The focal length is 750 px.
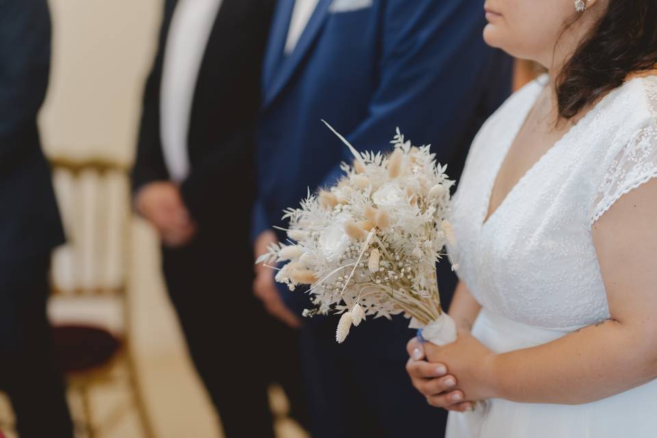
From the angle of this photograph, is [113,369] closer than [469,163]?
No

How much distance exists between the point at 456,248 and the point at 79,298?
116 inches

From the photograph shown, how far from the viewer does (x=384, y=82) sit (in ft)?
5.98

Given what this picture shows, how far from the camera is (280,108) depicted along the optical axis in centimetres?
207

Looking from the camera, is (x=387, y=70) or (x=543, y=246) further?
(x=387, y=70)

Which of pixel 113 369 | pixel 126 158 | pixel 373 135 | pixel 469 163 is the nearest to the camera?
pixel 469 163

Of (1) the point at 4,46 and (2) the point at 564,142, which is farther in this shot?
(1) the point at 4,46

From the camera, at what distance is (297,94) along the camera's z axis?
2.01m

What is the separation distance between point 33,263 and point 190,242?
0.53 metres

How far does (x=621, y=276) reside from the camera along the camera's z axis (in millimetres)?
1059

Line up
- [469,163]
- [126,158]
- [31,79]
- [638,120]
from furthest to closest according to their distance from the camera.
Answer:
[126,158], [31,79], [469,163], [638,120]

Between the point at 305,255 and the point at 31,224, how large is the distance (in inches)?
56.7

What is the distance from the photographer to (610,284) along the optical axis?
1.08 m

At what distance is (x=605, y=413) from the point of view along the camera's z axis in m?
1.21

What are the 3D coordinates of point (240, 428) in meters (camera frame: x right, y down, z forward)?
(-0.31, 0.74, 2.65)

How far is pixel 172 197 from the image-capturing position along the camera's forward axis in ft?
8.61

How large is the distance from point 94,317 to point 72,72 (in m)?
1.27

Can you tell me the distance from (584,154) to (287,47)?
1106 mm

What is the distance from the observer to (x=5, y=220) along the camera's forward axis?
7.31ft

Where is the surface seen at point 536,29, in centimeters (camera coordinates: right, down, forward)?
(34, -31, 121)

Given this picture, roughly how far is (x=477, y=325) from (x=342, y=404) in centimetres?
67

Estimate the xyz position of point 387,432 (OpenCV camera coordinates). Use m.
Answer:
(0.16, 0.56, 1.97)

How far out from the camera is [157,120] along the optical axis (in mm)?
2639
